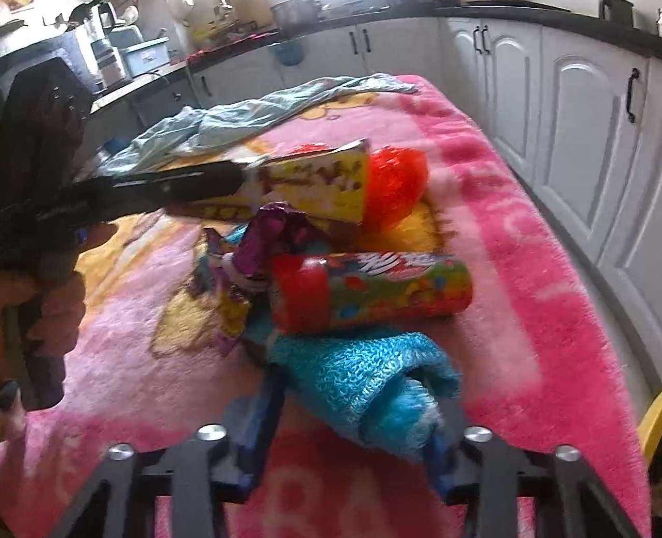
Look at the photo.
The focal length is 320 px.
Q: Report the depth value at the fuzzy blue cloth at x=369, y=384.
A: Looking through the camera, the fuzzy blue cloth at x=369, y=384 is about 0.092m away.
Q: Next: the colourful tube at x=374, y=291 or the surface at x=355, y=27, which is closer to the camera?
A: Between the surface at x=355, y=27 and the colourful tube at x=374, y=291, the nearer to the camera turns out to be the colourful tube at x=374, y=291.
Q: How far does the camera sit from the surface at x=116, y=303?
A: In this image, the depth of the surface at x=116, y=303 is roughly 0.233m.
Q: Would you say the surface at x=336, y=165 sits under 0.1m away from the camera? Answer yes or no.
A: no
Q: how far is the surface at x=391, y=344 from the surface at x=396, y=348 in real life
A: The straight-line distance between the surface at x=396, y=348 and the surface at x=391, y=344 is 0.003m.
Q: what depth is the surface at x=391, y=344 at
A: The distance from the camera to the surface at x=391, y=344 is 0.105m.
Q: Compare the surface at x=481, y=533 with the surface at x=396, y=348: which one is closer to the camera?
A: Of the surface at x=481, y=533 and the surface at x=396, y=348, the one in front from the camera's view is the surface at x=481, y=533.
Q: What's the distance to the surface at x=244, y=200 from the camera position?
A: The camera is separated from the surface at x=244, y=200 by 0.163m.
